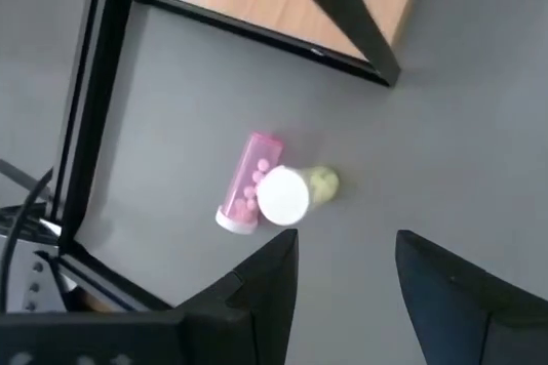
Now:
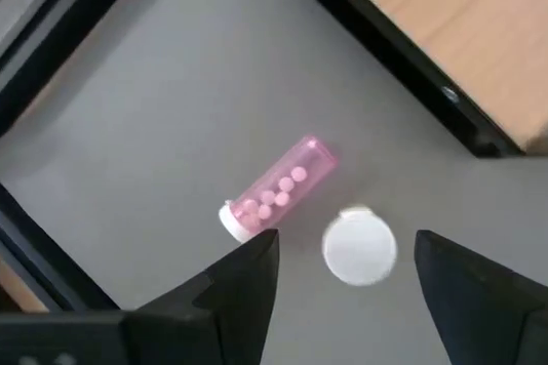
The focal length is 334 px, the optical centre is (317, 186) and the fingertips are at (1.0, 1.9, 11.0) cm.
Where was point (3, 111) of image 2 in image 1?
[75, 201]
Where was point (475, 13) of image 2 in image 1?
out of view
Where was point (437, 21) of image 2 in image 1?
[279, 7]
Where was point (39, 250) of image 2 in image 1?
[129, 294]
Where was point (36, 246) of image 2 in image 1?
[127, 292]
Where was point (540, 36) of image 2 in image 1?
out of view
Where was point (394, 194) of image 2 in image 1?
[338, 147]
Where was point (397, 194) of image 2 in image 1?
[340, 146]
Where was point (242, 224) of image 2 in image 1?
[233, 218]
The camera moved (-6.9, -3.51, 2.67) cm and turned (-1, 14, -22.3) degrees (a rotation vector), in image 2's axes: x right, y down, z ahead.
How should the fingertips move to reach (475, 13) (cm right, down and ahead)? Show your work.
Match in image 1: out of view, so can't triangulate
Depth by eye ≈ 13.1 cm
Right of the camera ≈ 6.3 cm
Down from the camera ≈ -6.9 cm
From the fingertips = (right, down, depth) - fingertips = (6.3, -6.9, 13.1) - (1.0, 1.9, 11.0) = (5.3, -8.8, 2.1) cm
Between the fingers? no
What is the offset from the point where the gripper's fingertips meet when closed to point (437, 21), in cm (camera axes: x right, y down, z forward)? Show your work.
Match in image 1: (279, 7)
Lens distortion: small
Without the rotation = (279, 7) rotated by (1, -14, 22.3) degrees = (271, -24)
Parallax in x = 271 - 437 = -166 px
Pixels from centre = 271 - 317 = -46 px
Depth = (focal length · move right - pixels from centre · move ahead) / parallax = (334 · (-6.9) - (-46) · 2.67) / (-166) = (-2304.6 - (-122.82)) / (-166) = -2181.78 / (-166) = 13.1 cm
Right of the camera ≈ 4.8 cm
Down from the camera ≈ -6.6 cm
From the fingertips = (right, down, depth) - fingertips = (4.8, -6.6, 13.1) - (1.0, 1.9, 11.0) = (3.8, -8.5, 2.1) cm
Between the fingers? no
